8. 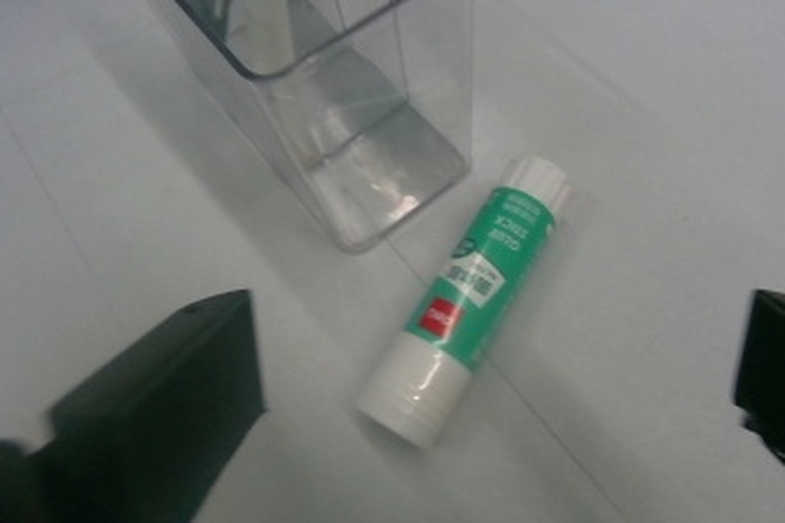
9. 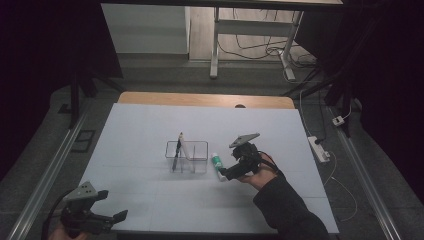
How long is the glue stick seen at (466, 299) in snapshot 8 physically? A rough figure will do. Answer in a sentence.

From one end to the other, the glue stick seen at (466, 299) in snapshot 8 is roughly 10 cm.

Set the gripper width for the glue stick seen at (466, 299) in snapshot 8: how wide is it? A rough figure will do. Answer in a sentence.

From the image, the width of the glue stick seen at (466, 299) in snapshot 8 is estimated at 2 cm.

